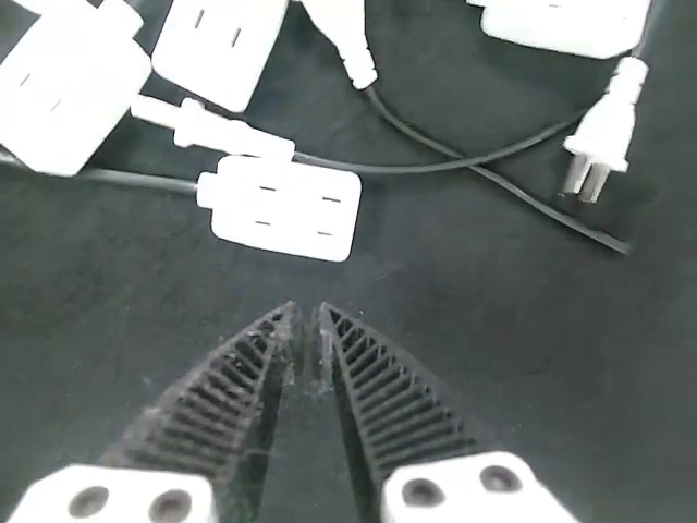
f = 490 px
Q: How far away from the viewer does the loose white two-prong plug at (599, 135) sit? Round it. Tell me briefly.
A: Roughly 7 in.
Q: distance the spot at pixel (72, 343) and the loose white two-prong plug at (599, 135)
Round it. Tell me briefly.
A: ~8 in
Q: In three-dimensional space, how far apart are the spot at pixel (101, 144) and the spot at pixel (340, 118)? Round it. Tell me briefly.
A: Just about 3 in.
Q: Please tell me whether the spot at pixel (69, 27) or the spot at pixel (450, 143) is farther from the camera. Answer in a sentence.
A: The spot at pixel (450, 143) is further.
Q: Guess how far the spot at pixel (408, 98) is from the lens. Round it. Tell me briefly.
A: Approximately 7 in.
